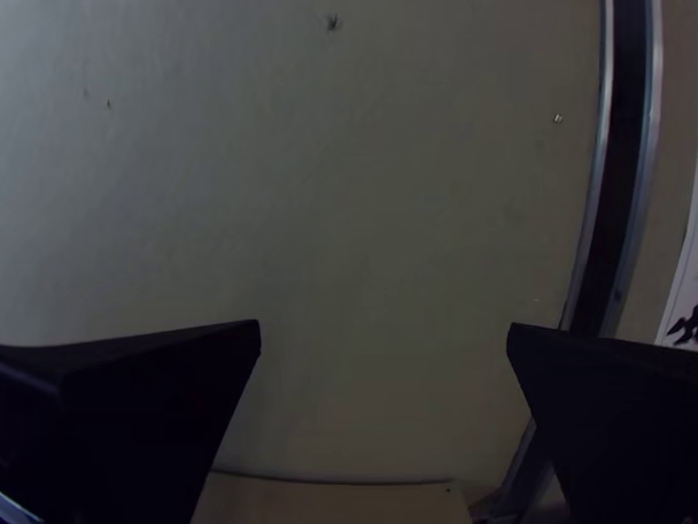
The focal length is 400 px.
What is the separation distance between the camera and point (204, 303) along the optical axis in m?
0.50

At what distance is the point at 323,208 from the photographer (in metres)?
0.47

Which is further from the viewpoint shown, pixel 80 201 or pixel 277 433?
pixel 277 433

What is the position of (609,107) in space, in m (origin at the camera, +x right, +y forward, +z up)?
(0.354, 0.425, 0.209)

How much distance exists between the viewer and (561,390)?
7.6cm

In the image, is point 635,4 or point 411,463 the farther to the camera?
point 411,463

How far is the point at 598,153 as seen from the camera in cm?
44.5

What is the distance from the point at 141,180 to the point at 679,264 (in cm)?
81.6

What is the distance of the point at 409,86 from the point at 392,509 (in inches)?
23.90

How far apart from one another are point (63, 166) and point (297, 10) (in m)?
0.39

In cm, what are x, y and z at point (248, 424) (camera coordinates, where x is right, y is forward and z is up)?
(-15.6, 55.6, -24.9)

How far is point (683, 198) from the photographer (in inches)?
17.77

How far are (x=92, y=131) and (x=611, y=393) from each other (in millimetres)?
579

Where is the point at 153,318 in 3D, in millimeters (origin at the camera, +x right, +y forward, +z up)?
(-277, 506, -83)

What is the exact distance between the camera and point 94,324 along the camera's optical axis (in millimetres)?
510

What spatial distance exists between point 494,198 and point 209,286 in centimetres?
38.1

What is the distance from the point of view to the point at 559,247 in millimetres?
488

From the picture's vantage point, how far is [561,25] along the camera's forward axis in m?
0.40

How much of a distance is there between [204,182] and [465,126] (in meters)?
0.33

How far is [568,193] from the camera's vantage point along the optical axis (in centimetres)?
46.6

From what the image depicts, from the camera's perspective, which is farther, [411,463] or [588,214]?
[411,463]
